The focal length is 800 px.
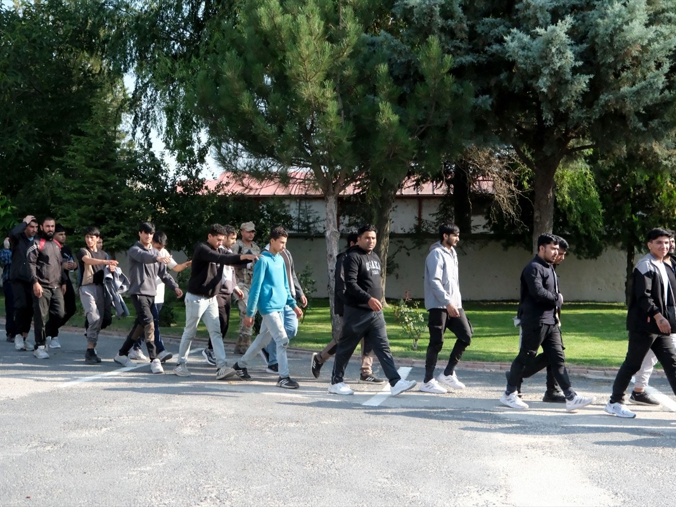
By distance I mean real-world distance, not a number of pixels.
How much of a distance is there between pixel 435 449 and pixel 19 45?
50.7ft

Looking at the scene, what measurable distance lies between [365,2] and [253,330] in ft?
18.3

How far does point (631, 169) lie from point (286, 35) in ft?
28.7

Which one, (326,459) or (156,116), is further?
(156,116)

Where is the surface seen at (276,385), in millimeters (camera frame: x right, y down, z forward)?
(-691, 1477, 8997)

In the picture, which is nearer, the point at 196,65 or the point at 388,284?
the point at 196,65

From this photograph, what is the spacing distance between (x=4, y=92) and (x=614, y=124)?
1321 cm

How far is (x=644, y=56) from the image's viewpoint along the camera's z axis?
12.8 m

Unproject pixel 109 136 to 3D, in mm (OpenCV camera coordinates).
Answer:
(-4878, -2493, 17053)

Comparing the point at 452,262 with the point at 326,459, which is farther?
the point at 452,262

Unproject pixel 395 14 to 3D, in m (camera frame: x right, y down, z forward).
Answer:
(0.96, -4.01, 13.48)

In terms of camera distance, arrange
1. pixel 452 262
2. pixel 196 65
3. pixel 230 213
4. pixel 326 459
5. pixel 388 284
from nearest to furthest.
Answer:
pixel 326 459
pixel 452 262
pixel 196 65
pixel 230 213
pixel 388 284

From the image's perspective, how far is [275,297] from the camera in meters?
8.80

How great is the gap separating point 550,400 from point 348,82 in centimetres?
640

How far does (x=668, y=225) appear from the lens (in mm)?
21937

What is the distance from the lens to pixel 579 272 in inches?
988

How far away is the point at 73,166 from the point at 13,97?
3.26 m

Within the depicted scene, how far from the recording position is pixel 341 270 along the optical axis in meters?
8.66

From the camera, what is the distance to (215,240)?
31.0ft

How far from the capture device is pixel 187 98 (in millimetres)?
12636

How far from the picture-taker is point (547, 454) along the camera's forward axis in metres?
6.14

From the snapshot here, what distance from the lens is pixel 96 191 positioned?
52.8 feet

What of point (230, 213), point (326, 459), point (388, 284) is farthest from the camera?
point (388, 284)
